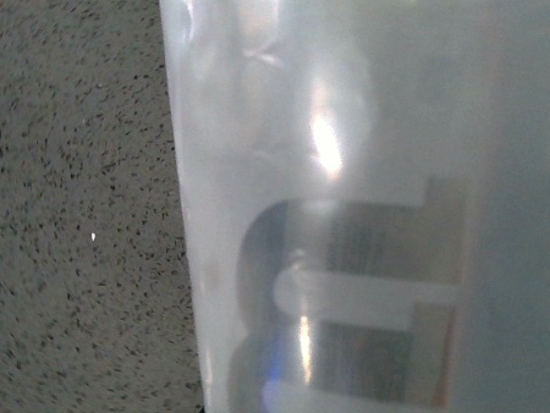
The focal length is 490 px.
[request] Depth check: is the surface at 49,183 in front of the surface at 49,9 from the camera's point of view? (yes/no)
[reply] yes
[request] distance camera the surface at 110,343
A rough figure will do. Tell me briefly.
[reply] It's about 8 inches away.
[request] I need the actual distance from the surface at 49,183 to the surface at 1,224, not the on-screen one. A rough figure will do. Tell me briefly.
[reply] 1 inch
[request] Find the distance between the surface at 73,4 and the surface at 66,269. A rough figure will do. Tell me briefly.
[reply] Estimated: 5 inches.
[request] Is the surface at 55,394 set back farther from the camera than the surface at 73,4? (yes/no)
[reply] no
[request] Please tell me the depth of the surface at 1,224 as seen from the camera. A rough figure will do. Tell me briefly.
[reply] Around 8 inches.
